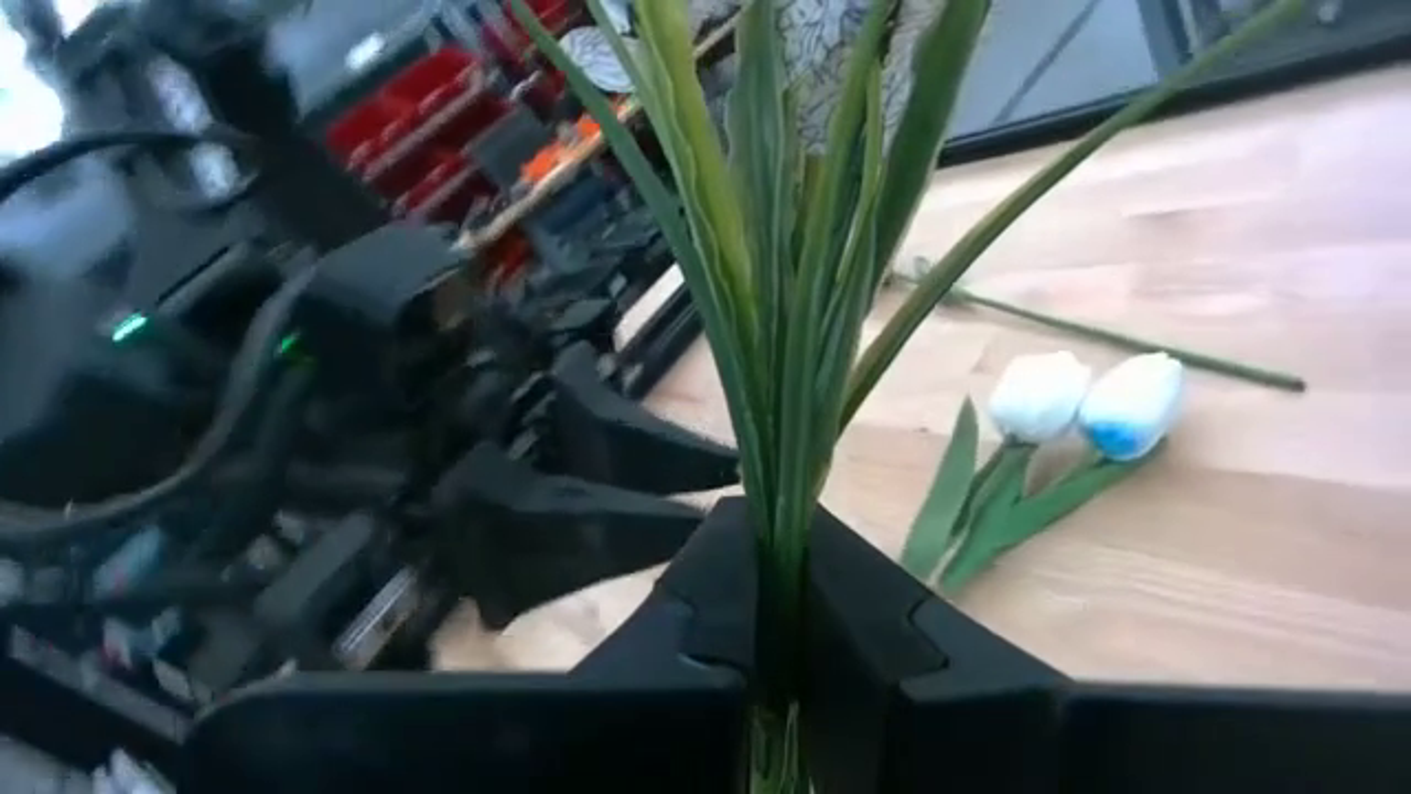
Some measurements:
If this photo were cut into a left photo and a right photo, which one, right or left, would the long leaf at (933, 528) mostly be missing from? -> left
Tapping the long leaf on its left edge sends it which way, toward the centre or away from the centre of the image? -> away from the centre
